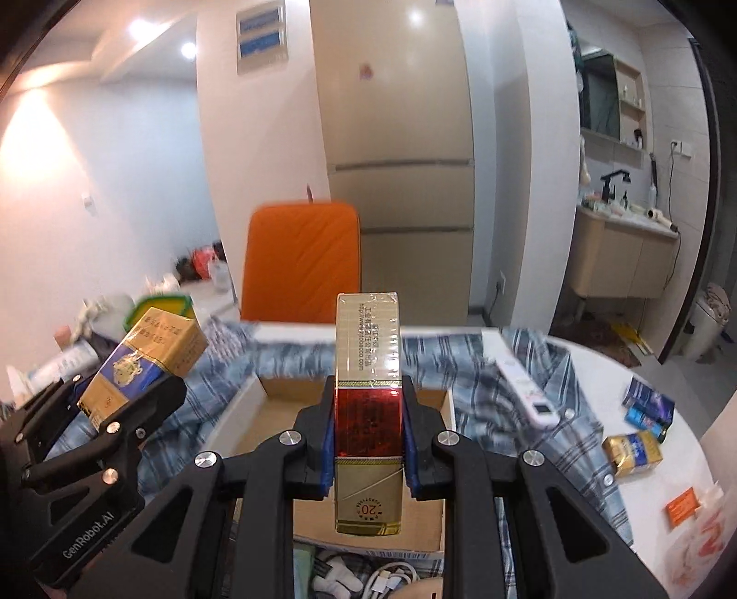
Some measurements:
If the camera image is displayed rotated a half-turn, which side, left or right, would the white remote be on relative to the gold-and-red cigarette pack?

Left

A list sorted from nearest to farthest from the camera puts the white remote before the gold-and-red cigarette pack. Is that order wrong or correct?

Wrong

Starting your eye at the white remote in the image and moving it to the gold-and-red cigarette pack, does your gaze move right or left?

Left

Which image half, right or left, should the arm drop a lid in so it is on the other side from the part of the blue plaid cloth seen at <530, 368>?

Left

For someone being photographed and looking back at this camera, is the blue plaid cloth seen at <530, 368> on their left or right?

Left

Suppose a depth sensor's output is colored so far things are bright and near things are dark. Which of the gold-and-red cigarette pack or the white remote shows up darker?

The gold-and-red cigarette pack

